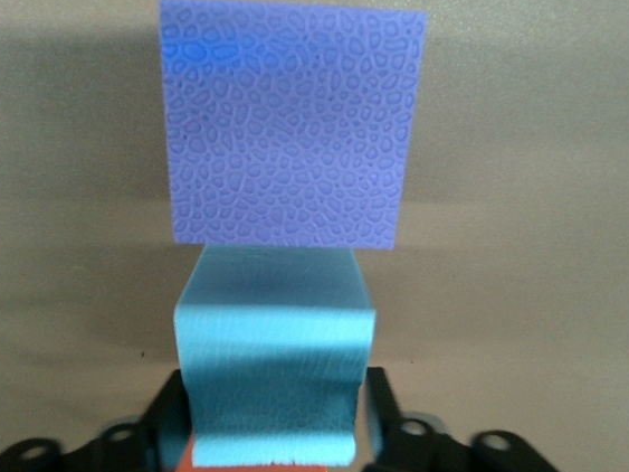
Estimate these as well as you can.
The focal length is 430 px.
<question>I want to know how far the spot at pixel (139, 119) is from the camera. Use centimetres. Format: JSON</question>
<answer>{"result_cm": 15.9}</answer>
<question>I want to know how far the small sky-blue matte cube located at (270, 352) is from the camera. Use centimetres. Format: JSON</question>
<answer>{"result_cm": 12.9}</answer>
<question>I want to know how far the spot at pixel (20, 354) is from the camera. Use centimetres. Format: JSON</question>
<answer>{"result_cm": 20.0}</answer>
